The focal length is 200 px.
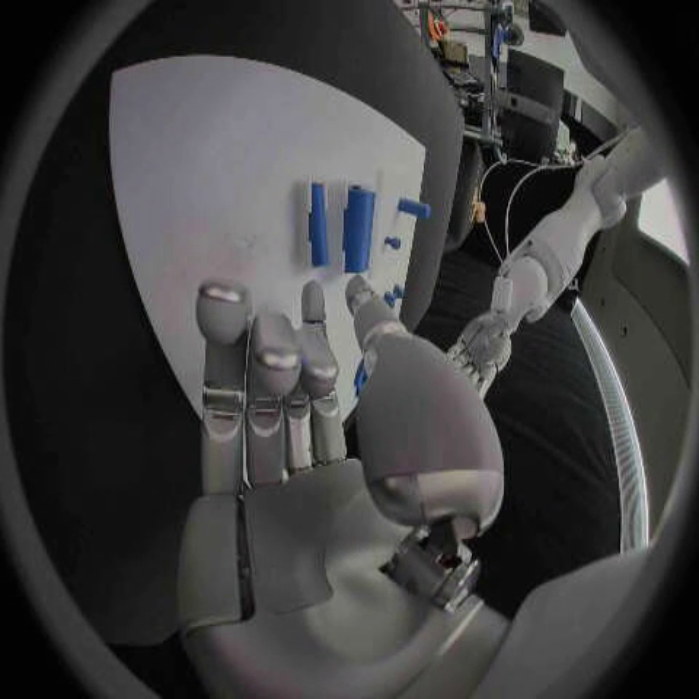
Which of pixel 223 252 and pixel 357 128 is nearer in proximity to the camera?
pixel 223 252

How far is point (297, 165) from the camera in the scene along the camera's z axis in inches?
4.52

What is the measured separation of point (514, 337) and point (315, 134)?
176.7cm

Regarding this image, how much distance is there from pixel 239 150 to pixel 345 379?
0.883 ft

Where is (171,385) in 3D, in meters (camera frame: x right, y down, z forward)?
(-0.112, 0.019, 0.096)

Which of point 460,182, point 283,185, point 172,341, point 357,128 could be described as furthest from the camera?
point 460,182

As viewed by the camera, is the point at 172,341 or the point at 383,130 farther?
the point at 383,130

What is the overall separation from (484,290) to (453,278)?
0.336 metres

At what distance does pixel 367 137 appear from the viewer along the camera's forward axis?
0.151 metres

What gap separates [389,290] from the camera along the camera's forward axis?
31.2 cm

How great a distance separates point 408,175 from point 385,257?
10.9 cm

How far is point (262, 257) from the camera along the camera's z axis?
12.5 cm

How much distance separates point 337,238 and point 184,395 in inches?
6.50

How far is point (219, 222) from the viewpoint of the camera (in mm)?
91

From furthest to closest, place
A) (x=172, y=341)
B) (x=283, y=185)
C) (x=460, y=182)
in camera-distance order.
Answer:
(x=460, y=182) → (x=283, y=185) → (x=172, y=341)

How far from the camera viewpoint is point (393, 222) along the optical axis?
242 millimetres

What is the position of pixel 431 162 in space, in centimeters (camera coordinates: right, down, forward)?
(16.8, -29.2, 29.7)

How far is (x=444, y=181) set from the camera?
40.4cm

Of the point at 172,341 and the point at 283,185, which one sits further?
the point at 283,185

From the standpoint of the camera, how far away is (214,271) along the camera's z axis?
0.330 ft

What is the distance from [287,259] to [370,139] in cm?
13.5

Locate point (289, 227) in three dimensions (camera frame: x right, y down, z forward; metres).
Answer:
(-0.042, -0.072, 0.132)

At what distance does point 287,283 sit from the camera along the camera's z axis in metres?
0.151
